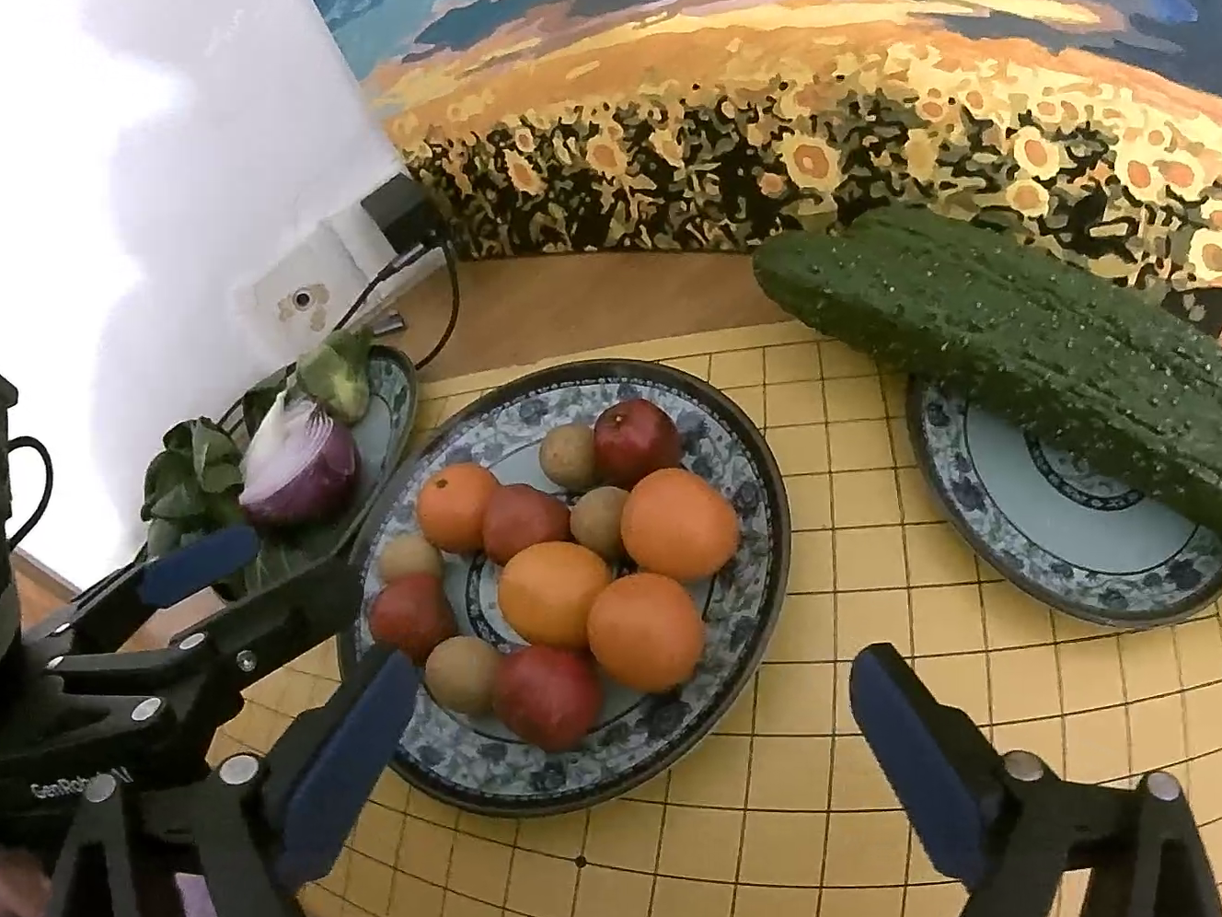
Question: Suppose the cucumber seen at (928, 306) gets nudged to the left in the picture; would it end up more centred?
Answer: Yes

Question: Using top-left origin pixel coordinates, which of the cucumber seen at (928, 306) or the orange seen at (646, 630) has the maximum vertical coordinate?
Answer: The orange

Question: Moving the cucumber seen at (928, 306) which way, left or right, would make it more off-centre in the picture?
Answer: Right

